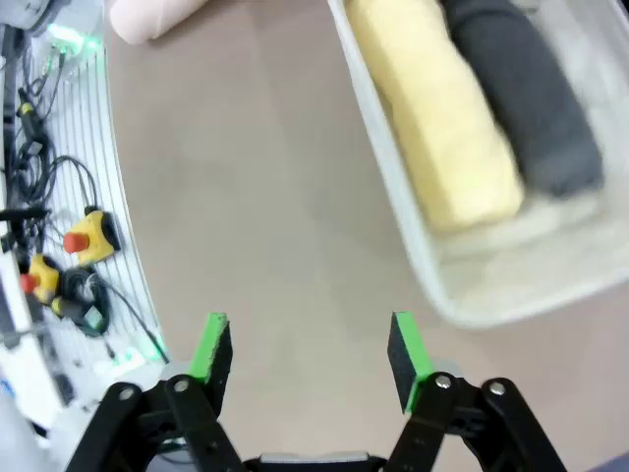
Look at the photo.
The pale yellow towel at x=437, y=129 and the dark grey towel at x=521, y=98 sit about 7.9 centimetres from each other.
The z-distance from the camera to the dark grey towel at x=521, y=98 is 22.8 centimetres.
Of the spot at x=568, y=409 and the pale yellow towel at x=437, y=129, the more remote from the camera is the spot at x=568, y=409.
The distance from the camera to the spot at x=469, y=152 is 23.7 centimetres.
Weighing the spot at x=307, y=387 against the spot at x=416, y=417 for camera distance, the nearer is the spot at x=416, y=417.
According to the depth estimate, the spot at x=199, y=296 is 39.0 centimetres from the camera.
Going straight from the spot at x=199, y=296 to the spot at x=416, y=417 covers 34.5 centimetres.
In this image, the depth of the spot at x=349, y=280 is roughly 34.3 centimetres.
